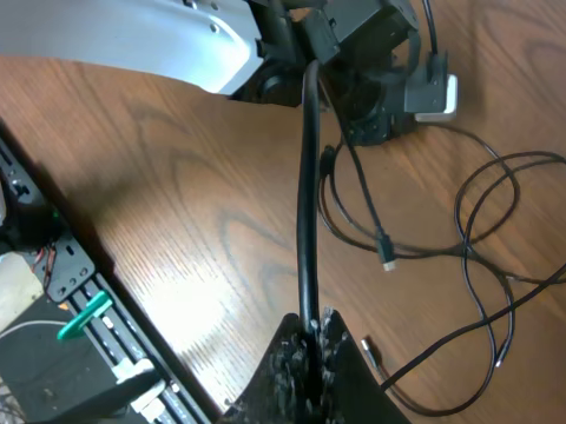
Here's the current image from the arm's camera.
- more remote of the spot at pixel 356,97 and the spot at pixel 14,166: the spot at pixel 14,166
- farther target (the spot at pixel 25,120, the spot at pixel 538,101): the spot at pixel 25,120
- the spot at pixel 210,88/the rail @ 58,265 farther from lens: the rail @ 58,265
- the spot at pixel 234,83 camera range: 29.1 cm
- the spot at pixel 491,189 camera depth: 48.0 cm
